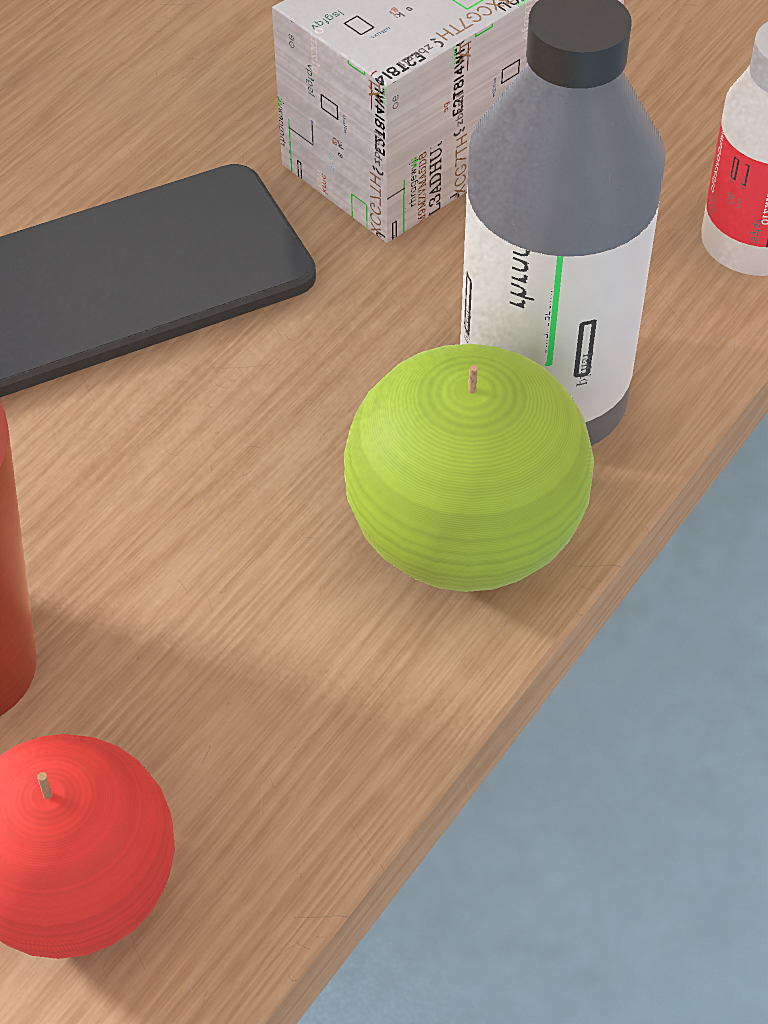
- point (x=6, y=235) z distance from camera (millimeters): 686
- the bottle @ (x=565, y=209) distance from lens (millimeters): 538
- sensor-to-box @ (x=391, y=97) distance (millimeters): 639
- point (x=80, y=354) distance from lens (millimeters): 648
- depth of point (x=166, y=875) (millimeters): 499
